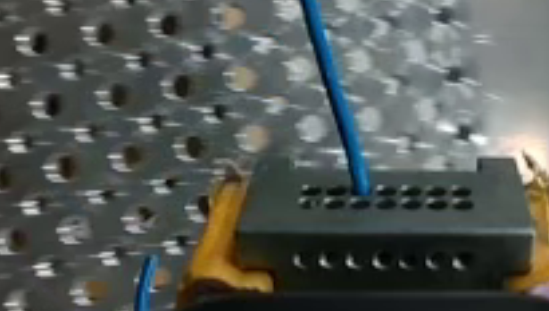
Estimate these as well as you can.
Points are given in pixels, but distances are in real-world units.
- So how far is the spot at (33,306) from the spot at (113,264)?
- 2.8 centimeters
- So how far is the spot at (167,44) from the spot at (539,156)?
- 13.1 centimeters
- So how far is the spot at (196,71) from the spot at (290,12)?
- 3.6 centimeters
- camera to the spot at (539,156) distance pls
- 27.0 centimeters
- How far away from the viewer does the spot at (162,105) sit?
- 26.6 centimeters
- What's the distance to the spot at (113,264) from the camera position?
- 26.9 centimeters
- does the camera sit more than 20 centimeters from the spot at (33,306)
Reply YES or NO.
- YES
